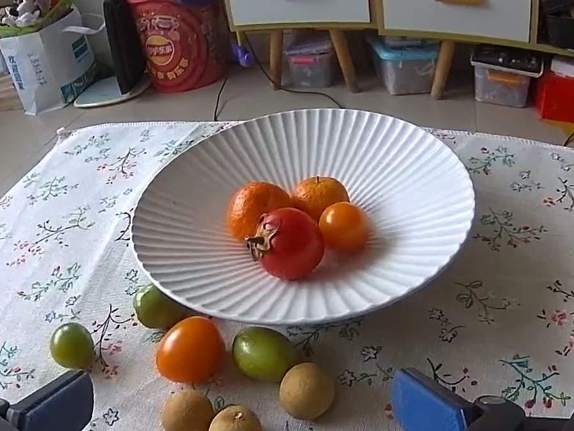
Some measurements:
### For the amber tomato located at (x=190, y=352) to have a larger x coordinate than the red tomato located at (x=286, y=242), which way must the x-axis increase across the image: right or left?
left

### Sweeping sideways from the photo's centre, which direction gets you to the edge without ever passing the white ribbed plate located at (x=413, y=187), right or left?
left

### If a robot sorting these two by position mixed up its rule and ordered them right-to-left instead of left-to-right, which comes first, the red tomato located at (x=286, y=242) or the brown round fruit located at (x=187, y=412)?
the red tomato

